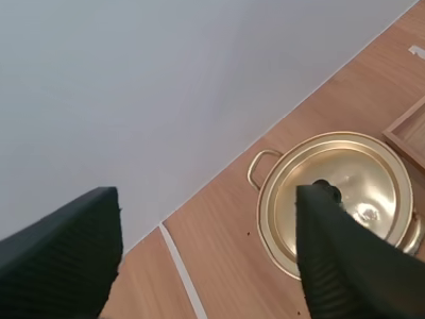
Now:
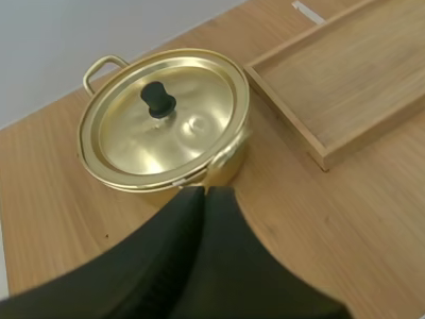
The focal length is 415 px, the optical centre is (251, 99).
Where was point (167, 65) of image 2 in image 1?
[317, 149]
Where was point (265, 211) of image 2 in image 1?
out of view
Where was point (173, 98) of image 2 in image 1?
[337, 189]
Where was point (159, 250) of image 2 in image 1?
on the gripper
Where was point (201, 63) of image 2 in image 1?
[349, 145]
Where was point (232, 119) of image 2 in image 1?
[399, 205]
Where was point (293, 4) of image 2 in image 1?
[410, 50]
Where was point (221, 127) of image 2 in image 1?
[390, 213]
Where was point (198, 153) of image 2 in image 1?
hidden
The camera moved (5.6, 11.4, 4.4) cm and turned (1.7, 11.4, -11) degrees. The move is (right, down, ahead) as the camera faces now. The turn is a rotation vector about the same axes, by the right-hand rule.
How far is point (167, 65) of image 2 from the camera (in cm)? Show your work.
Same point in image 1: (317, 149)
Lens distortion: small
Without the rotation = (317, 149) rotated by (-1.7, -11.4, 11) degrees = (223, 165)
Shift in y = 165 - 65 = 100 px
Pixels from centre = 165 - 99 = 66 px
Depth = (focal length * move down - pixels from centre * move ahead) / shift = (415 * 11.4 - 66 * 4.4) / 100 = (4731 - 290.4) / 100 = 4440.6 / 100 = 44.4 cm
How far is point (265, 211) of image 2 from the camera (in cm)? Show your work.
Same point in image 1: out of view, so can't triangulate
Depth ~ 38.1 cm
